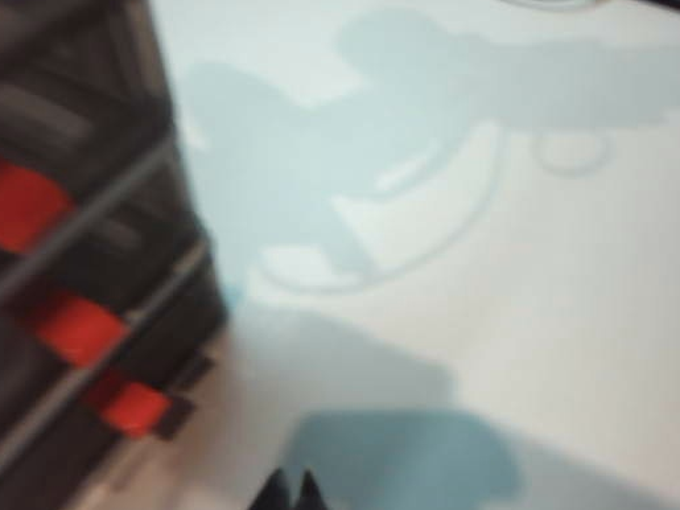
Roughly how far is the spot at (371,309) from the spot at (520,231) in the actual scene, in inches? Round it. They're about 3 inches apart.
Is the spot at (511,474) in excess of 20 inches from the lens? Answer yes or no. no
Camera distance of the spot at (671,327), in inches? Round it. 10 inches.
